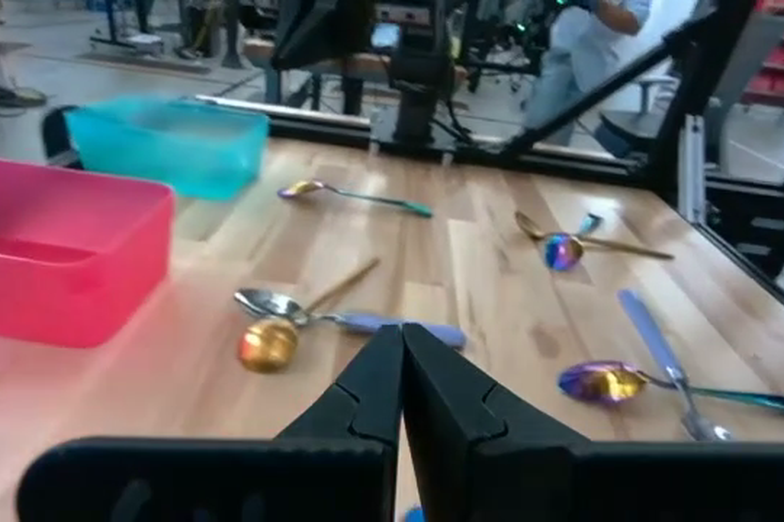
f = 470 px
Prompt: Relative to the hand, does the pink bin seen at (31, 241) fall on the left or right? Answer in a sentence.
Response: For the pink bin seen at (31, 241), it's left.

Prompt: Relative to the hand, does the gold spoon seen at (266, 350) fall on the left or right? Answer in a sentence.
Response: For the gold spoon seen at (266, 350), it's left.

Prompt: What depth would a depth sensor at the camera report for the pink bin seen at (31, 241) (mm)? Answer in a sentence.
Response: It's roughly 391 mm from the lens.

